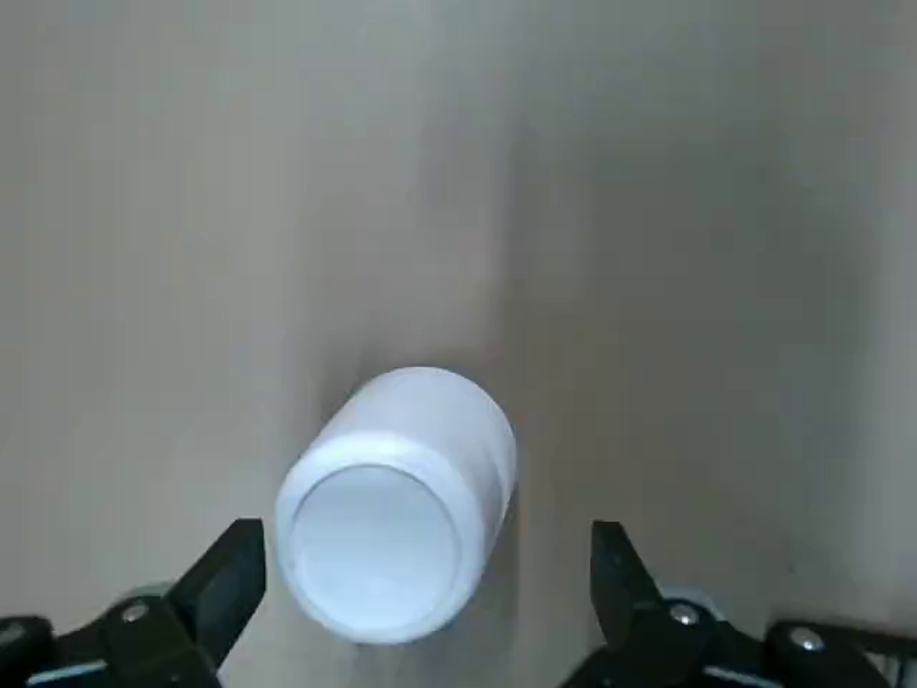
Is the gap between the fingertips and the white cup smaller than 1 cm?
no
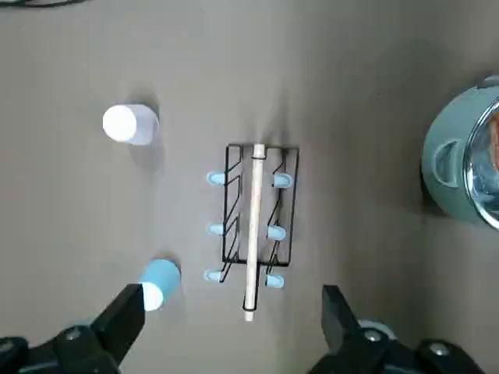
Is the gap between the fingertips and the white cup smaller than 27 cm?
no
